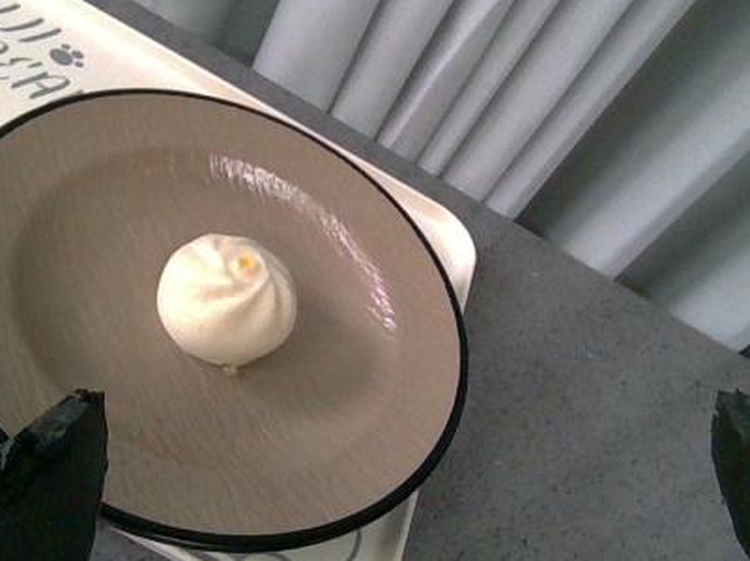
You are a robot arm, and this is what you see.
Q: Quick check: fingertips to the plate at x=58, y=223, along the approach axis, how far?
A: I'd say 20.1cm.
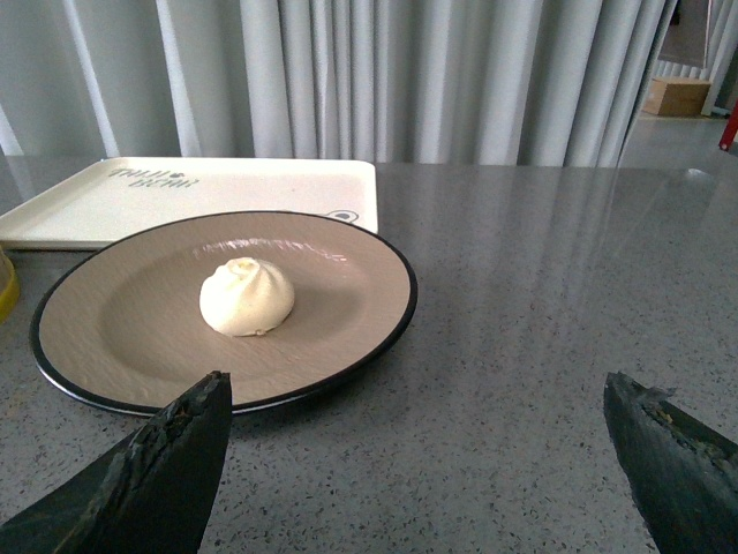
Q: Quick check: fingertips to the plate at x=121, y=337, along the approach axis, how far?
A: I'd say 13.9cm.
